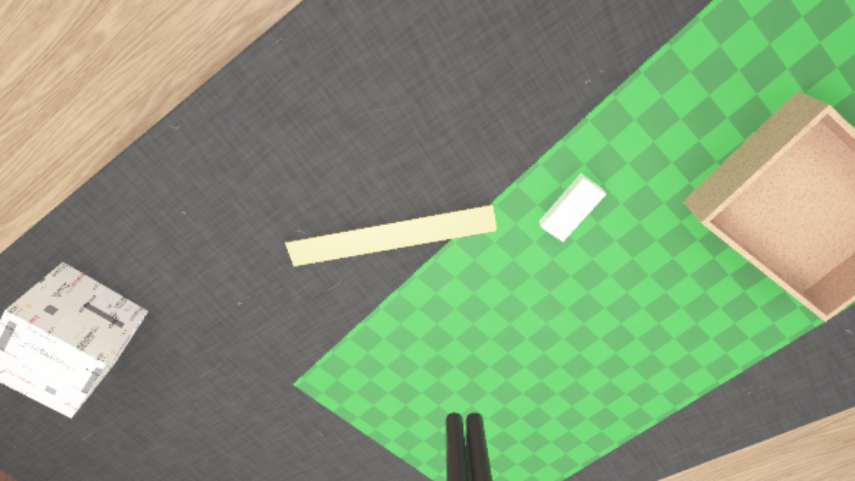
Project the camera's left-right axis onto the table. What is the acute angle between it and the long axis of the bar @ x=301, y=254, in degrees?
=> 12 degrees
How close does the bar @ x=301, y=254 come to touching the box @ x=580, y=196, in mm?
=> 35 mm
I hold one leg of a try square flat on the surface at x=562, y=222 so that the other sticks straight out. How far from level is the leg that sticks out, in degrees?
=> 90 degrees
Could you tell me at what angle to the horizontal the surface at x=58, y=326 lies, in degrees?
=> 90 degrees
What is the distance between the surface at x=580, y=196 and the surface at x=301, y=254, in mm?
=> 238 mm
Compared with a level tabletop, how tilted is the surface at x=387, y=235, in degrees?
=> 0 degrees
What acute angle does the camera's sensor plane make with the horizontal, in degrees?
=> 26 degrees
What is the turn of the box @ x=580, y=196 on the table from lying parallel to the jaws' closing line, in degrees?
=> 56 degrees
